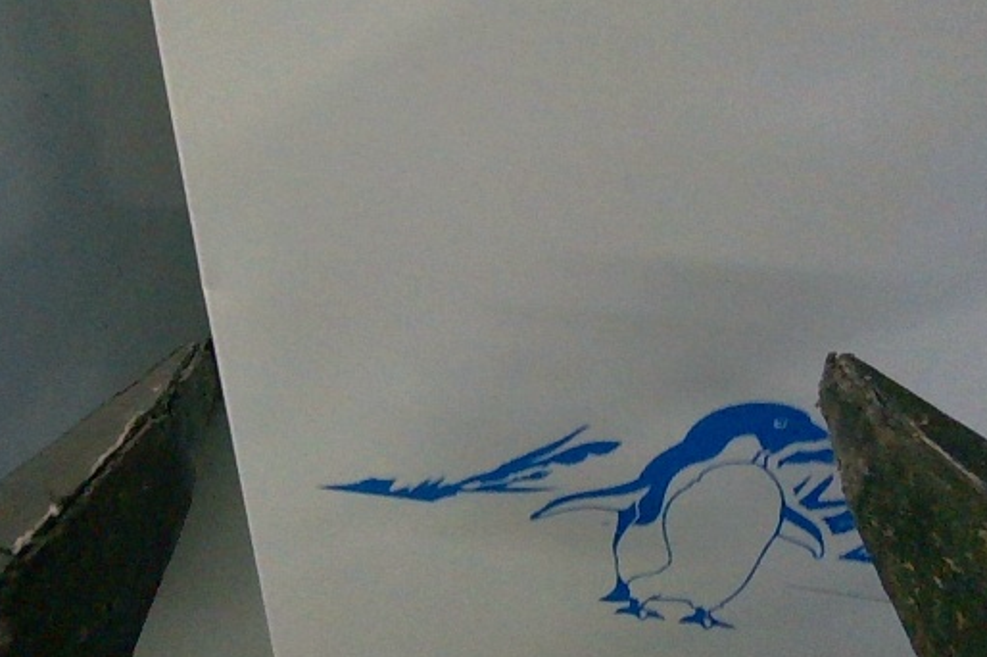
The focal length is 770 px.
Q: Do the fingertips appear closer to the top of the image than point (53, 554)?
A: Yes.
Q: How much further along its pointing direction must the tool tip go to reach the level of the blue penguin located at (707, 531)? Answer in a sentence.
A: That'd be 0.102 m.
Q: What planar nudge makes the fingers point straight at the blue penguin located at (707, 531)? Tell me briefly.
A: 0.085 m right and 0.165 m down, then it's aligned.
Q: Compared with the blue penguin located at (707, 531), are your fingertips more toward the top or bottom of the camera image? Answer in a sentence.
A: The fingertips are nearer the top of the camera image than the blue penguin located at (707, 531).
